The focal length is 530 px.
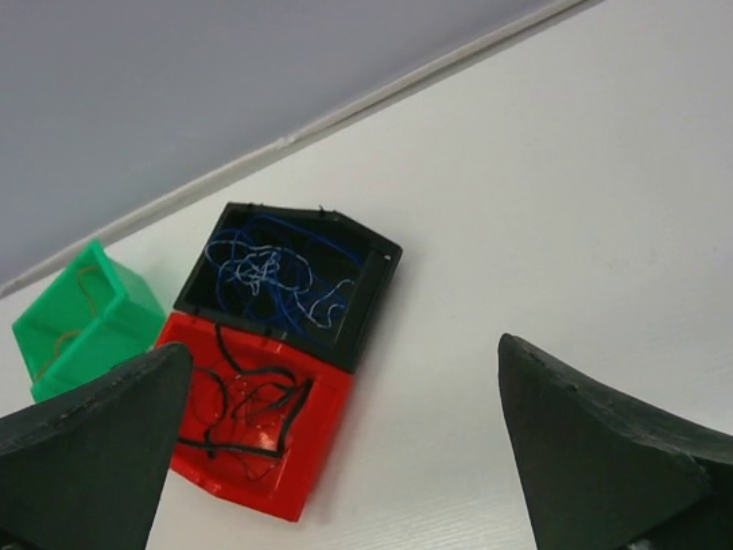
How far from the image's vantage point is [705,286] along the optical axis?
14.67 inches

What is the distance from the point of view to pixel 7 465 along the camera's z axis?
7.2 centimetres

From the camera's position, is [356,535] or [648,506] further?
[356,535]

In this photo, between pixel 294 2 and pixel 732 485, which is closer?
pixel 732 485

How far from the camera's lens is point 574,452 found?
0.314ft

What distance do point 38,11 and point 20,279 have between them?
1.528 ft

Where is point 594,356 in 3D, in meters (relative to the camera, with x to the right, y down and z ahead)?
(0.165, 0.059, 0.384)

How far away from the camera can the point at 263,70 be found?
0.60 meters

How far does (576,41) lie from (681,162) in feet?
0.60

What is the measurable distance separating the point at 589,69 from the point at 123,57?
47.3 centimetres

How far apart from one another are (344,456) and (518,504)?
142 mm

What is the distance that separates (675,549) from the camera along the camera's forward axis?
6.5 cm

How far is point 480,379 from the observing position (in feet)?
1.36

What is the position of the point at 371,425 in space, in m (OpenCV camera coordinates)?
(0.004, 0.123, 0.436)

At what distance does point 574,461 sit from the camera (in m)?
0.10

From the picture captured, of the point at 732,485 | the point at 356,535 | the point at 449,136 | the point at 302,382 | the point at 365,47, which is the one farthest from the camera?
the point at 365,47

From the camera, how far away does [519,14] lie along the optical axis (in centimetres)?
58.2

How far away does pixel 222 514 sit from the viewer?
458 mm

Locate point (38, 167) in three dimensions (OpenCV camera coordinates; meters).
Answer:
(-0.414, -0.135, 0.663)

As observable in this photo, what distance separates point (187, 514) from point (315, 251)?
0.27 m

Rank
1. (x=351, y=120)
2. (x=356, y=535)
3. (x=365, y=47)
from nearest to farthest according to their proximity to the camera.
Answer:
(x=356, y=535)
(x=365, y=47)
(x=351, y=120)

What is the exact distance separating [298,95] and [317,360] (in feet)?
1.15

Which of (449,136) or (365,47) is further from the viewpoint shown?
(365,47)
